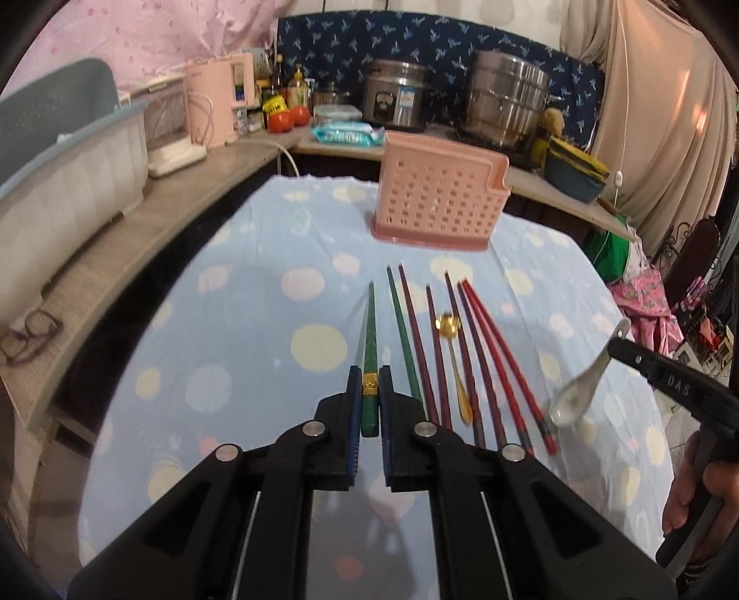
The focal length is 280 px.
From the viewpoint of this photo, point 289,414 is 21.5 cm away.
Seen from the camera, point 535,82 lies further off than point 286,195 by about 9.8 cm.
Point 523,149 lies at roughly 76.2 cm from the camera.
Between point 229,372 and point 207,144, the one more in the foreground is point 229,372.
The distance from point 207,144 to point 535,82 is 95.0 cm.
Seen from the camera, point 232,272 lies at a depth of 31.5 cm.
The vector from point 232,272 to point 286,195 has a length of 21.0 cm.
